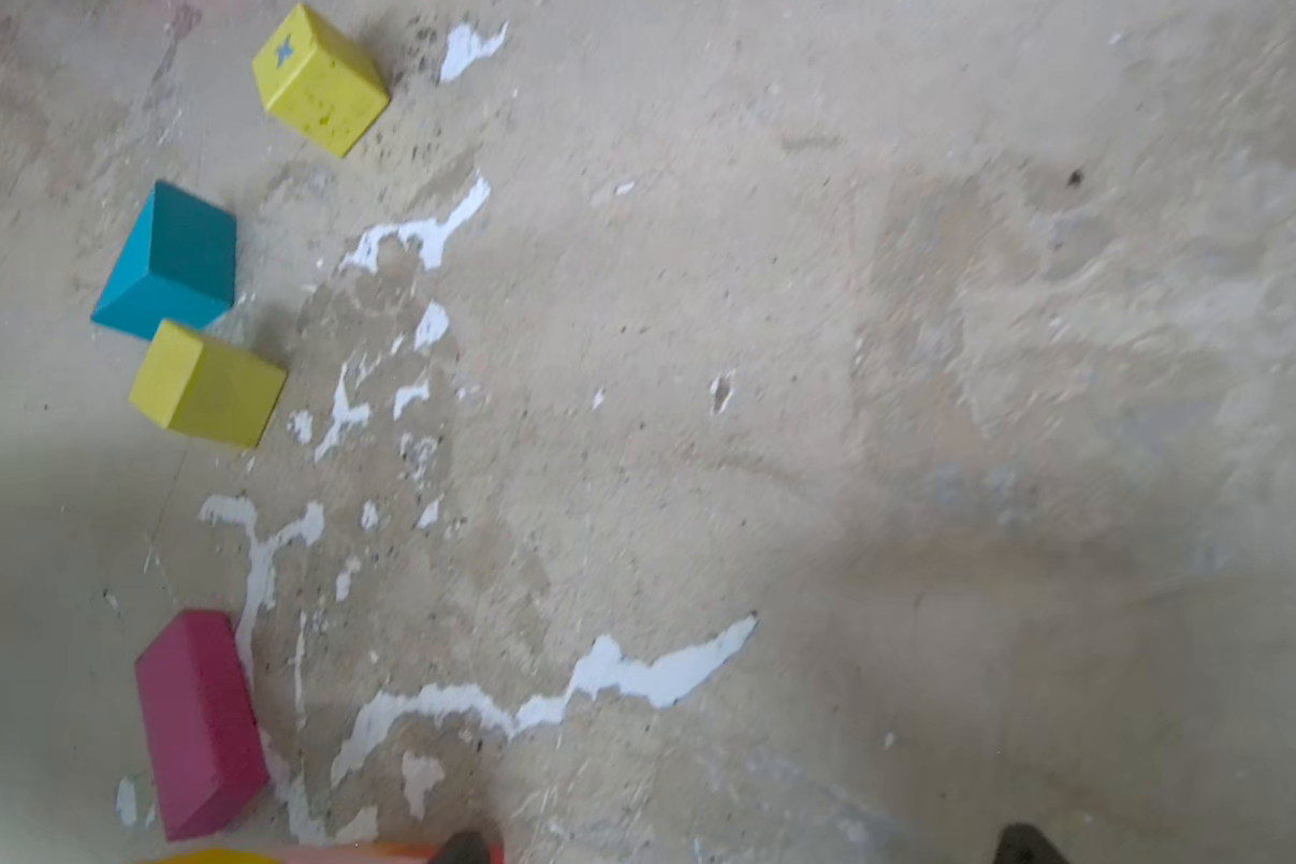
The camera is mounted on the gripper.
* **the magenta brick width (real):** 3.4 cm.
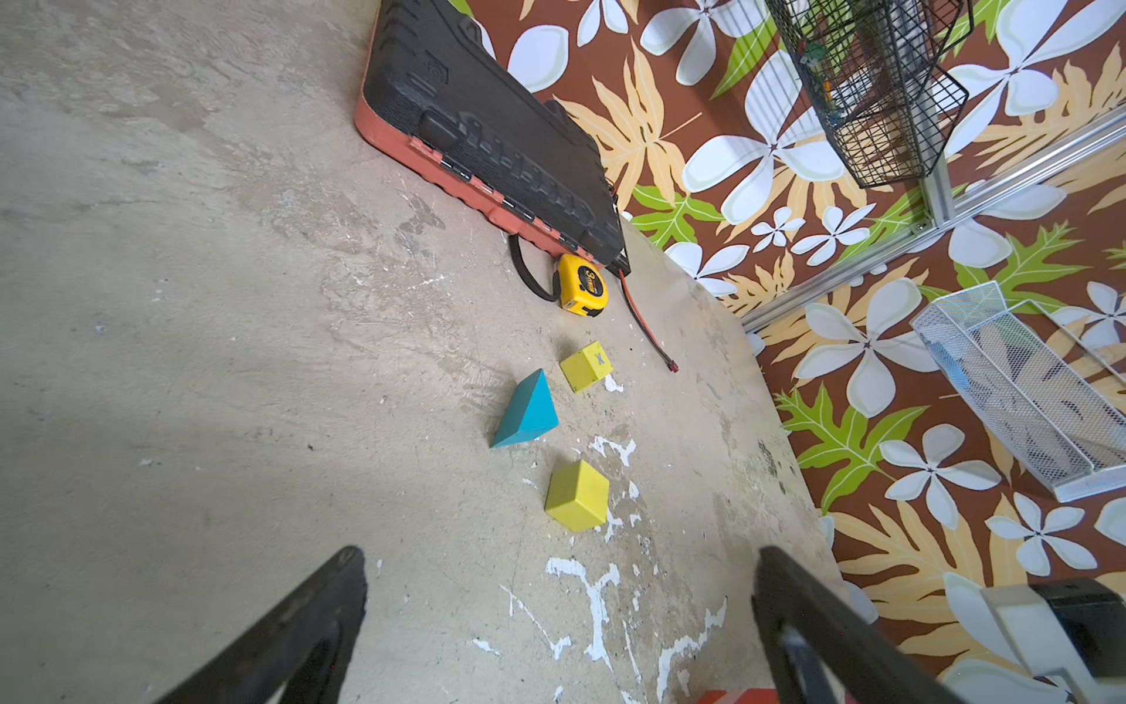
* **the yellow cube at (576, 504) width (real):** 4.1 cm.
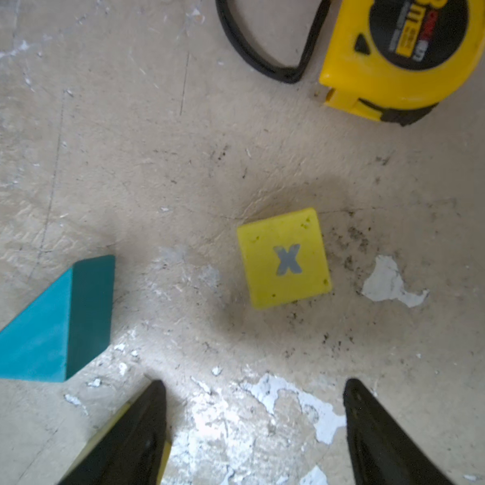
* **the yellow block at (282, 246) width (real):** 2.9 cm.
